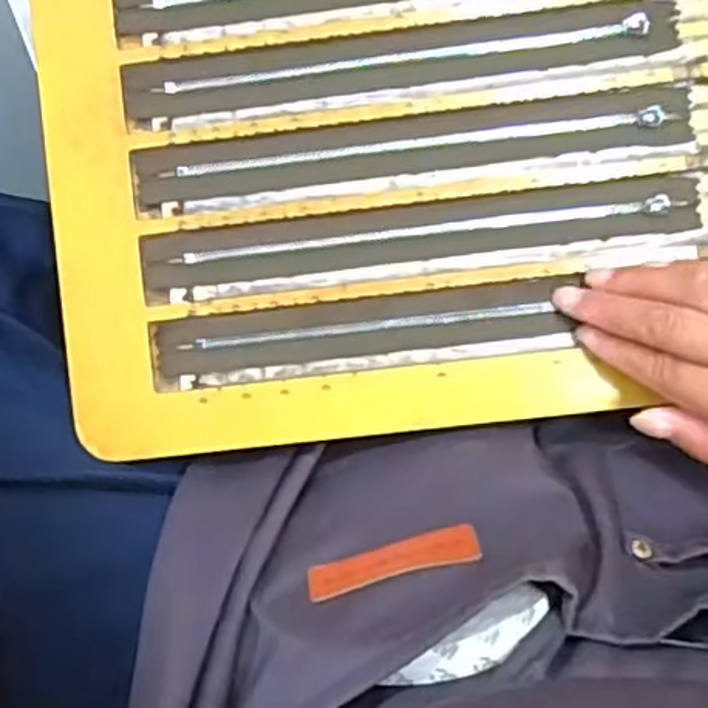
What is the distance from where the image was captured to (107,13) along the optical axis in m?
0.40

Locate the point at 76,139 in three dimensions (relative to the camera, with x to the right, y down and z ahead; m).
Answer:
(-0.131, -0.101, 0.396)

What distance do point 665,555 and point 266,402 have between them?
7.03 inches

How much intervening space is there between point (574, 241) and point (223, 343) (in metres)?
0.17

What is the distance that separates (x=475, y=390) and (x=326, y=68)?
6.57 inches

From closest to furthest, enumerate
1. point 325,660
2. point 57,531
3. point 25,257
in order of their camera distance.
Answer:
point 325,660 → point 57,531 → point 25,257

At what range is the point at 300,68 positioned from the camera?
405 millimetres

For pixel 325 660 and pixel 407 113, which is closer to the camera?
pixel 325 660

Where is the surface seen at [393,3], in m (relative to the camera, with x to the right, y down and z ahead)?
(0.019, -0.165, 0.403)

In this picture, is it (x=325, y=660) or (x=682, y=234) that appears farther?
(x=682, y=234)

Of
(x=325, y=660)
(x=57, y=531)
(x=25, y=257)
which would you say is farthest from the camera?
(x=25, y=257)

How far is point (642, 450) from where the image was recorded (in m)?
0.42

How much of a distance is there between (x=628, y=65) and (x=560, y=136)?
4.5cm

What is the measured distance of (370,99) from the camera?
1.327ft

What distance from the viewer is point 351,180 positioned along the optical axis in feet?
1.33

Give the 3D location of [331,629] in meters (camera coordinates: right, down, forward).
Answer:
(-0.009, 0.104, 0.337)

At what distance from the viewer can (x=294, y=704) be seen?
32.1cm

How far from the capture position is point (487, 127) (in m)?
0.41

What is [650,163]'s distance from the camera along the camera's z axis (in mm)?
410

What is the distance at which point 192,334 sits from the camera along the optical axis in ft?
1.33

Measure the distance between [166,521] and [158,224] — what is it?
0.14 meters

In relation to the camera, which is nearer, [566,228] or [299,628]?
[299,628]

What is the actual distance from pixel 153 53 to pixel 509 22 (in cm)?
16.8
